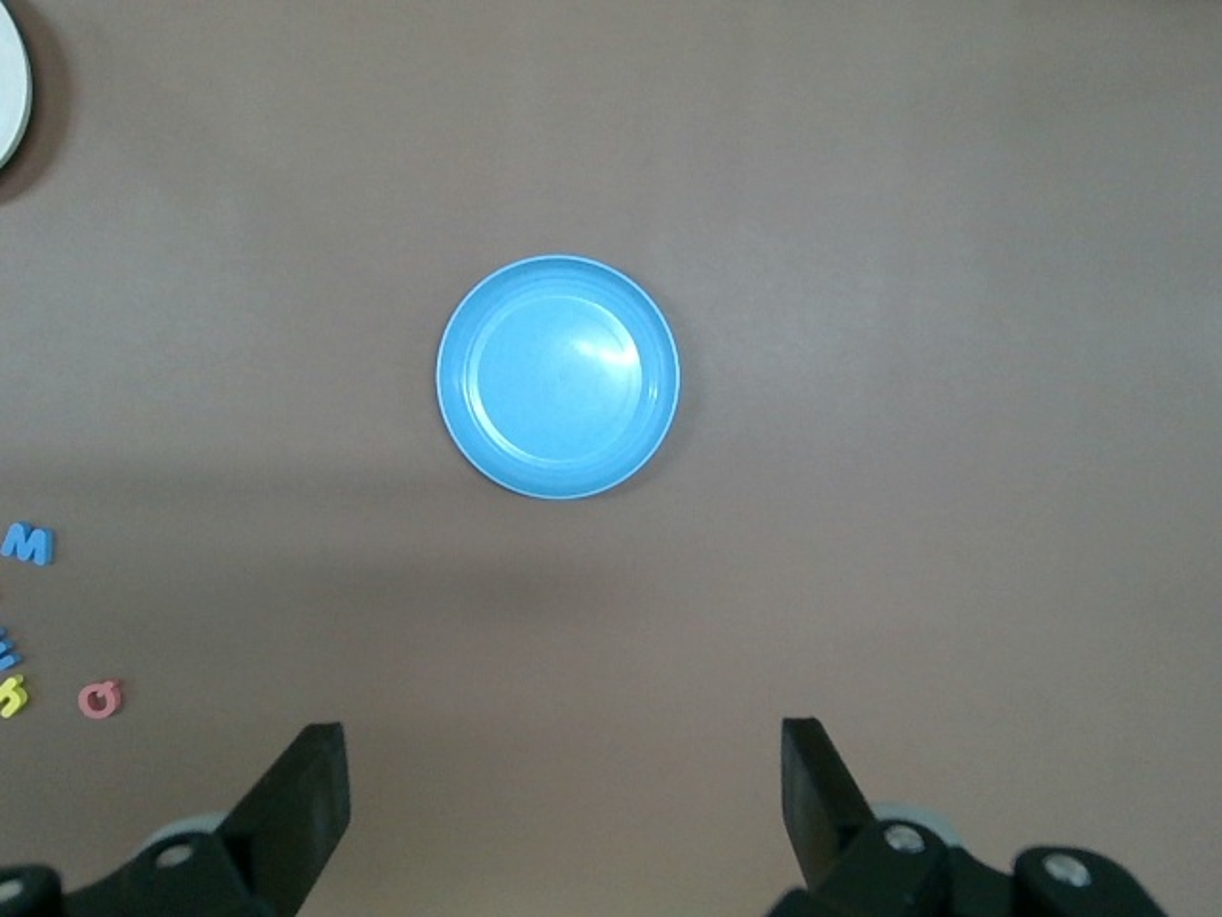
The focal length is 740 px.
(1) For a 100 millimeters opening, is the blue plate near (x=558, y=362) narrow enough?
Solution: Nope
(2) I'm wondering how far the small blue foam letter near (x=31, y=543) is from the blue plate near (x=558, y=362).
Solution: 488 millimeters
